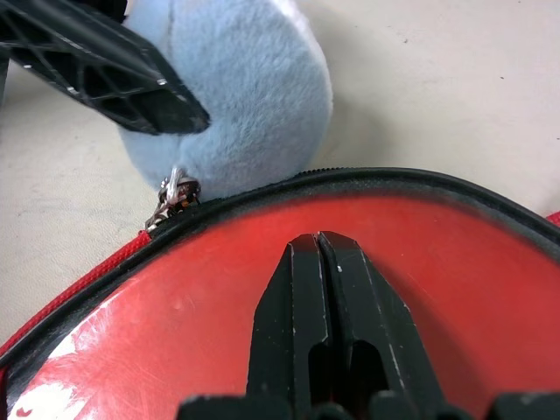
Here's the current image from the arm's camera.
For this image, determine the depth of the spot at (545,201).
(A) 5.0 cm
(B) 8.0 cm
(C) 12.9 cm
(C) 12.9 cm
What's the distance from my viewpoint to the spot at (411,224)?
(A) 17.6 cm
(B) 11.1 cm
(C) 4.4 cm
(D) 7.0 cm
(B) 11.1 cm
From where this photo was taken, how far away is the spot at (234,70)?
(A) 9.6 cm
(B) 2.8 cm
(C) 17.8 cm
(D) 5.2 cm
(A) 9.6 cm
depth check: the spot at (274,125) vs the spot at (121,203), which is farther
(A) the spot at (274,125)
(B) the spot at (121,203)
(B) the spot at (121,203)
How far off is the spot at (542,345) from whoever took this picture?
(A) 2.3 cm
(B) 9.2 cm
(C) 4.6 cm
(B) 9.2 cm
